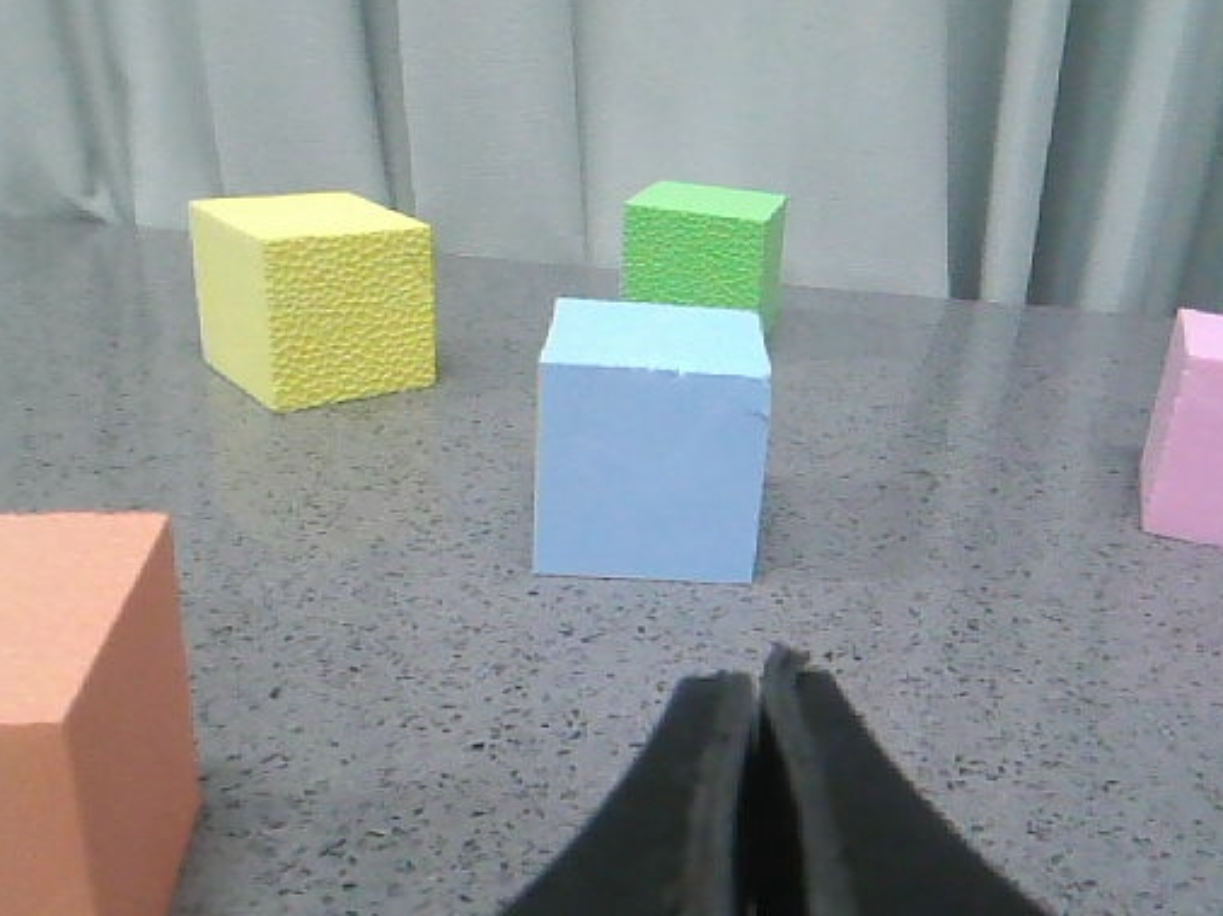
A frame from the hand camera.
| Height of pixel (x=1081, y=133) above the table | 3.4 in |
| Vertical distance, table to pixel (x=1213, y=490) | 0.7 in |
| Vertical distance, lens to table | 6.1 in |
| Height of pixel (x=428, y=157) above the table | 1.9 in |
